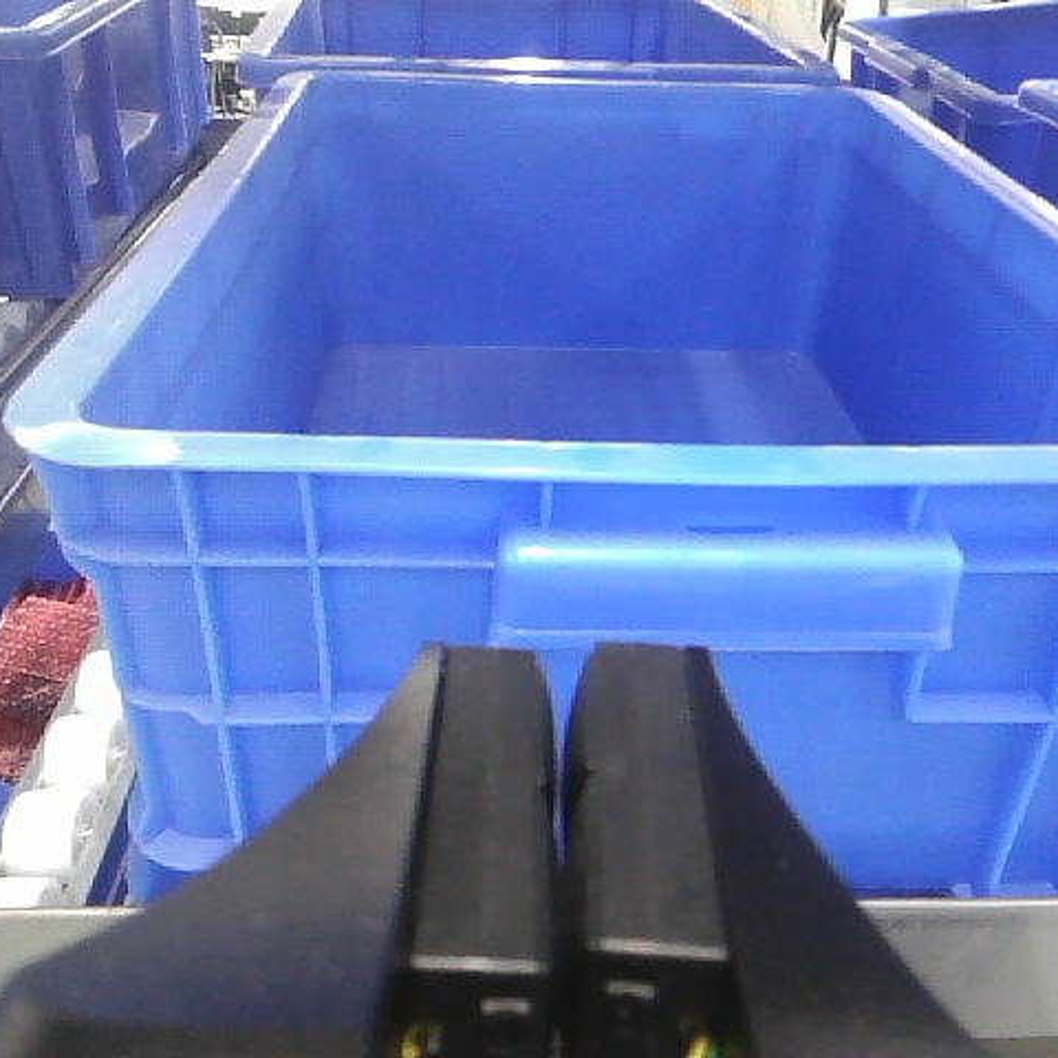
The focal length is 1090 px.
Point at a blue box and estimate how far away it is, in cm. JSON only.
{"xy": [549, 38], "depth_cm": 106.8}
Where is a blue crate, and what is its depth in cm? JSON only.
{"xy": [770, 386], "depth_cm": 65.7}
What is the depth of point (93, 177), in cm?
82.0
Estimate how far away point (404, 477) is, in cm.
24.4
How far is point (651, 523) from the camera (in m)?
0.255
